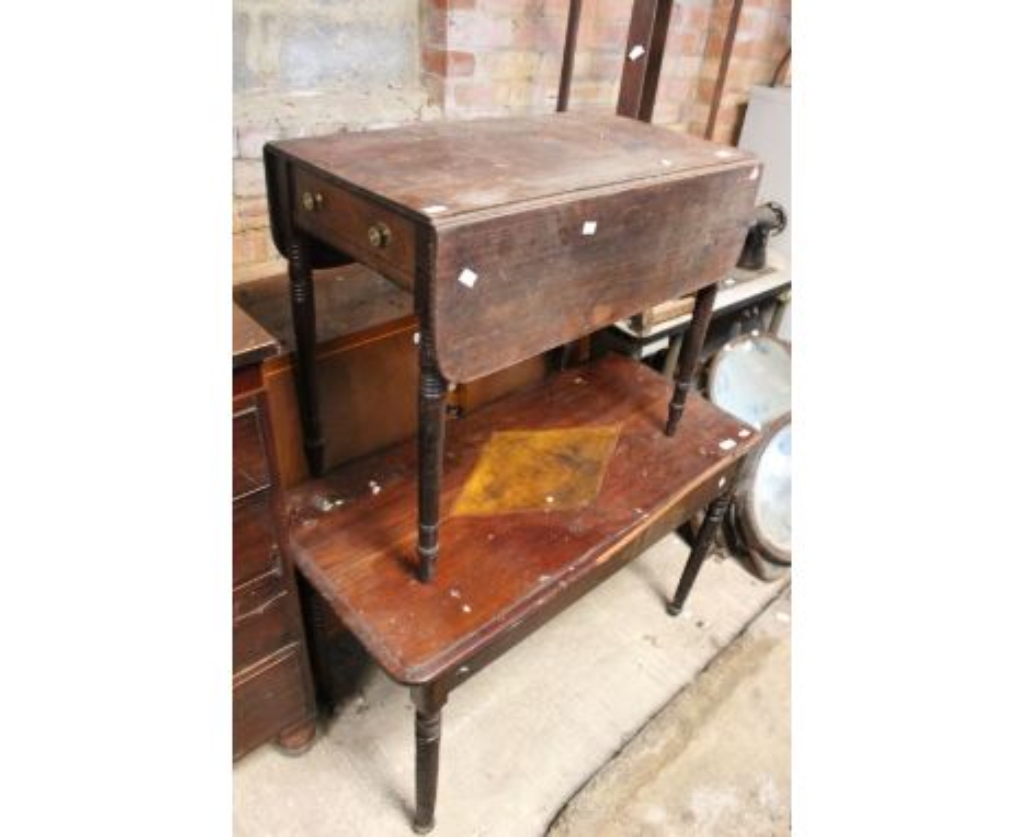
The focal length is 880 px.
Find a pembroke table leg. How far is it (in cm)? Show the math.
Position in the image: (305, 351)
Opposite edges: (297, 233), (314, 474)
Apparent size = √((314 − 297)² + (474 − 233)²) = 242 px
Actual size ≈ 53.2 cm
Depth = focal length × actual size / apparent size = 880 × 53.2 / 242 = 193.5 cm
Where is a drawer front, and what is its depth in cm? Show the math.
Position in the image: (356, 226)
Opposite edges: (297, 187), (415, 264)
Apparent size = √((415 − 297)² + (264 − 187)²) = 141 px
Actual size ≈ 26.3 cm
Depth = focal length × actual size / apparent size = 880 × 26.3 / 141 = 164.1 cm
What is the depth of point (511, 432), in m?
2.401
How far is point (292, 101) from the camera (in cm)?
242.1
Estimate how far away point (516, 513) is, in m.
2.143
